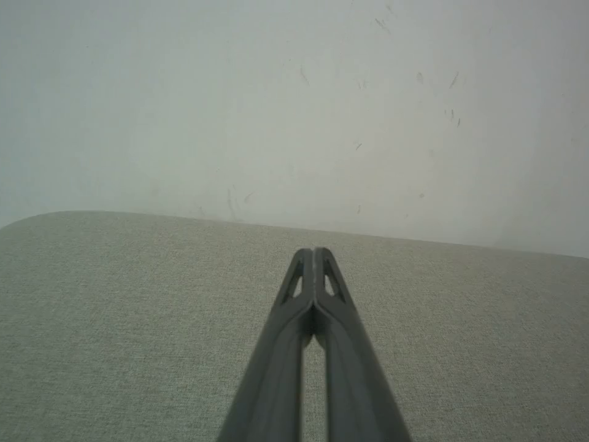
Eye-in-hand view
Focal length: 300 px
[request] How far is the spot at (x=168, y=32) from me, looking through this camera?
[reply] roughly 19.0 inches
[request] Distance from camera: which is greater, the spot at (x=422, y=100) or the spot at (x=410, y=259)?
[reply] the spot at (x=422, y=100)
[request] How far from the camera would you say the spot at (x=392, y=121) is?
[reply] roughly 21.3 inches
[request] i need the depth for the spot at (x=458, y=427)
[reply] roughly 8.2 inches
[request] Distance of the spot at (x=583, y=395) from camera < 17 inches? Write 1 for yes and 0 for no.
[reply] 1
